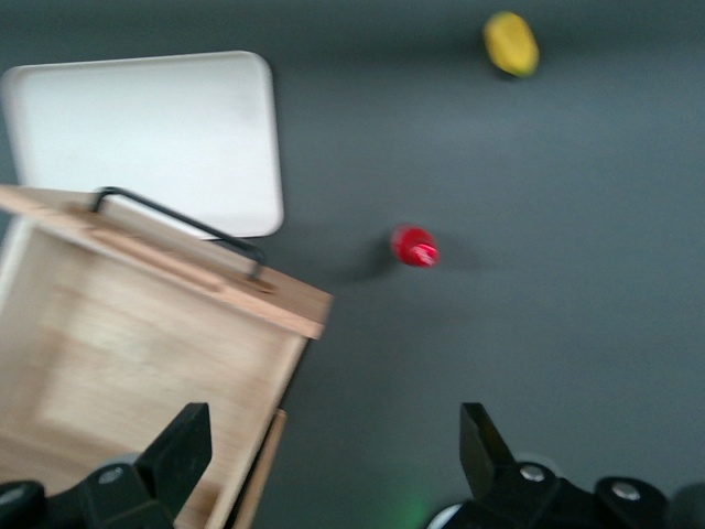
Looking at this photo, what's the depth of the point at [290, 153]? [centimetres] Approx. 64.7 cm.
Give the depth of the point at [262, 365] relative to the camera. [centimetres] Approx. 40.1 cm.
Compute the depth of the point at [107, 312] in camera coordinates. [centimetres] Approx. 39.8 cm.
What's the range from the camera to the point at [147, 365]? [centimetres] Approx. 40.7 cm.
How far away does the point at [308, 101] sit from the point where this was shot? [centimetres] Approx. 63.5 cm.
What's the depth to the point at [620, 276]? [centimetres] Approx. 69.0 cm.
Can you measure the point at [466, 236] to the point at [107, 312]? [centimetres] Approx. 50.2 cm.
